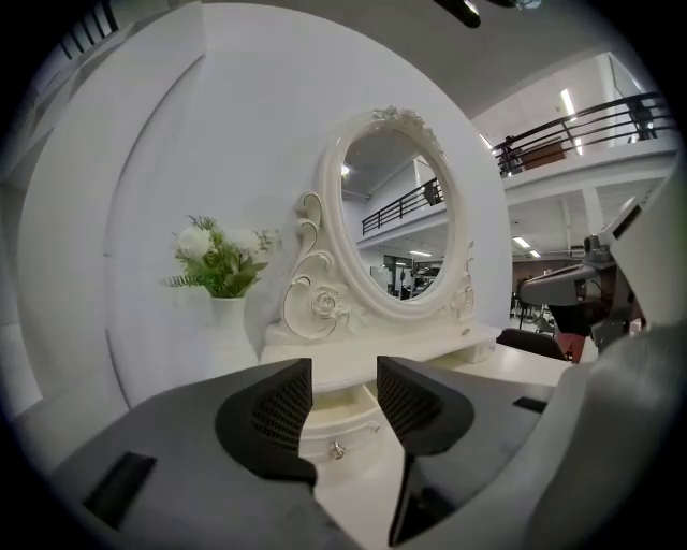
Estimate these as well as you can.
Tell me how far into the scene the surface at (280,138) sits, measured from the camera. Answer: 0.321 meters.
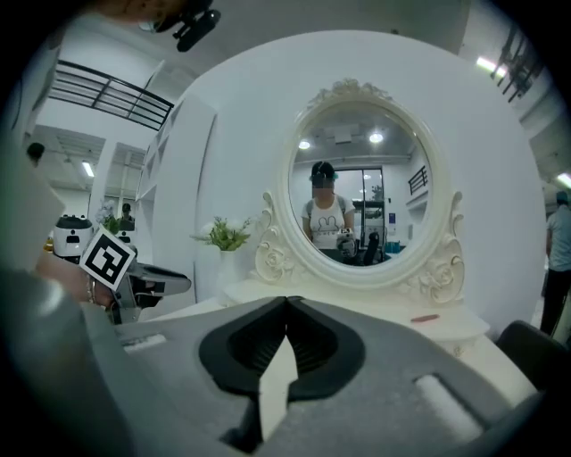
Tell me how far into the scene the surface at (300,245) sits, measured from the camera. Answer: 0.395 meters.
